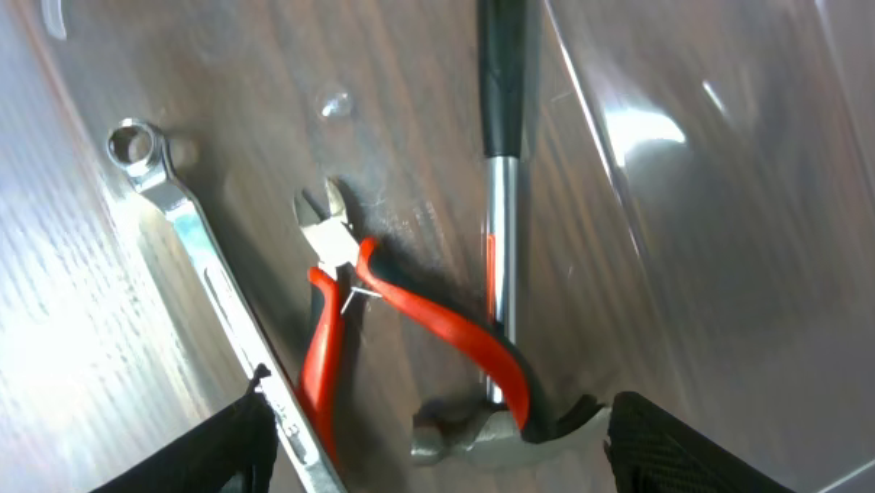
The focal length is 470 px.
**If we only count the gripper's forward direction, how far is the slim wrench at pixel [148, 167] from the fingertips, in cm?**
Approximately 7.4 cm.

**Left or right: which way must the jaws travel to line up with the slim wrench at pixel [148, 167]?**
Left.

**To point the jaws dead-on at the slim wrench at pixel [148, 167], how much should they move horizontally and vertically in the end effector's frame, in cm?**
Left: 9.2 cm, then up: 3.6 cm.

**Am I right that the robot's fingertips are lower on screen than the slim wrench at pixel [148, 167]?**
Yes.

